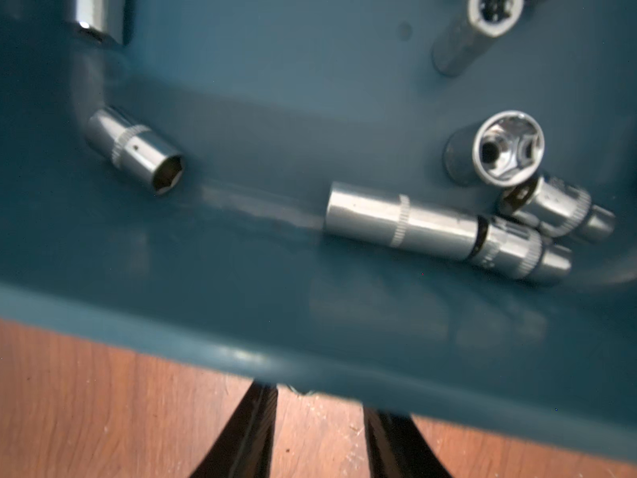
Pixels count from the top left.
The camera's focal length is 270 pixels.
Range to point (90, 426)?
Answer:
11.9 centimeters.
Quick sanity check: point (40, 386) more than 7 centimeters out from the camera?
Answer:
Yes.
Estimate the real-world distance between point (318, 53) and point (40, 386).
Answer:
17.0 centimeters.
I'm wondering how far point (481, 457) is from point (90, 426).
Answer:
16.8 centimeters.
